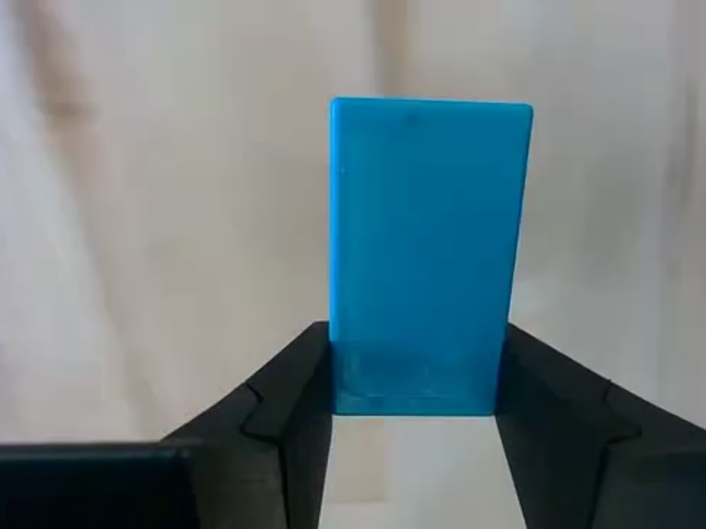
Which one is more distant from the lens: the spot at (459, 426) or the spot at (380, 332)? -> the spot at (459, 426)
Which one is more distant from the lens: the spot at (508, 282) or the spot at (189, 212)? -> the spot at (189, 212)
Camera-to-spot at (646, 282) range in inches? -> 5.3 inches
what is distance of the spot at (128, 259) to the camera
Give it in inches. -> 6.0 inches
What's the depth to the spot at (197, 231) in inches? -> 5.8 inches
